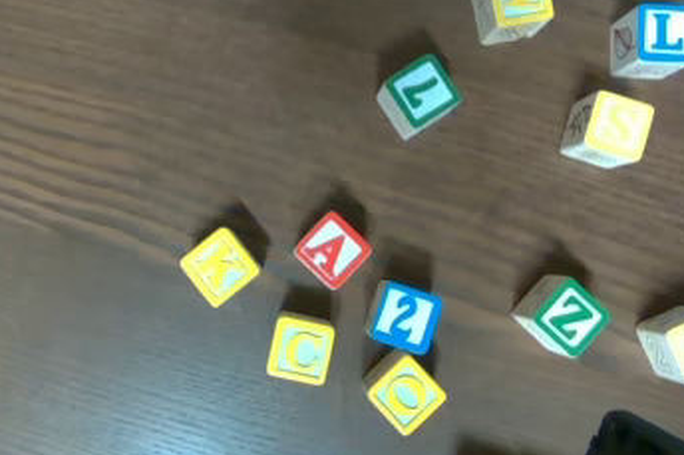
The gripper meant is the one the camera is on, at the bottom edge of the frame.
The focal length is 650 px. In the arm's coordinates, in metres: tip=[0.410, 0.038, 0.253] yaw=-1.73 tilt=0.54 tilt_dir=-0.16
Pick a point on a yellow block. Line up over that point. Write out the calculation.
Yellow block: pixel (303, 336)
Spot straight below the gripper: (270, 323)
Gap right in the picture ~ 0.017 m
Gap up in the picture ~ -0.004 m
Picture right, in the arm's axes = (cos(yaw), sin(yaw)) = (cos(-1.73), sin(-1.73)) = (-0.159, -0.987)
Picture up, in the arm's axes = (-sin(yaw), cos(yaw)) = (0.987, -0.159)
Move = gap right * picture right + gap up * picture up = 0.017 * (-0.159, -0.987) + (-0.004) * (0.987, -0.159) = (-0.007, -0.016) m
Goal = tip + move = (0.410, 0.038) + (-0.007, -0.016) = (0.403, 0.022) m
Length of the move = sqrt((-0.007)**2 + (-0.016)**2) = 0.017 m
Lined up already (within 0.02 m)? 0.017 < 0.02, so yes
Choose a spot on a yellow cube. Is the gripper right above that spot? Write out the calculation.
Yellow cube: pixel (219, 267)
Spot straight below the gripper: (270, 323)
Gap right in the picture ~ -0.026 m
Gap up in the picture ~ 0.030 m
Picture right, in the arm's axes = (cos(yaw), sin(yaw)) = (cos(-1.73), sin(-1.73)) = (-0.159, -0.987)
Picture up, in the arm's axes = (-sin(yaw), cos(yaw)) = (0.987, -0.159)
Move = gap right * picture right + gap up * picture up = -0.026 * (-0.159, -0.987) + 0.030 * (0.987, -0.159) = (0.034, 0.021) m
Goal = tip + move = (0.410, 0.038) + (0.034, 0.021) = (0.444, 0.059) m
Length of the move = sqrt(0.034**2 + 0.021**2) = 0.040 m
Lined up (within 0.02 m)? 0.040 >= 0.02, so no
